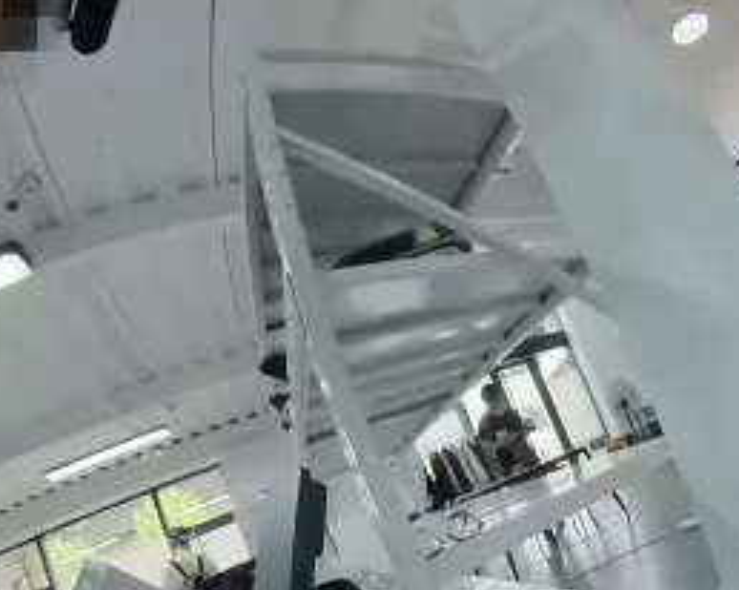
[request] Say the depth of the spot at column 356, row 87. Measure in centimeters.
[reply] 93.6cm
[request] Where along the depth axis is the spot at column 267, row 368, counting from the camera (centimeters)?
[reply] 96.5cm
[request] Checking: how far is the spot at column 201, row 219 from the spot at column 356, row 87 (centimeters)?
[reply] 174.6cm
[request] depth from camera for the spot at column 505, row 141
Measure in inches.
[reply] 44.9in
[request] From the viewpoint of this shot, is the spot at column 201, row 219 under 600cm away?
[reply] yes
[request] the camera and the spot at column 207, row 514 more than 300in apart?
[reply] no
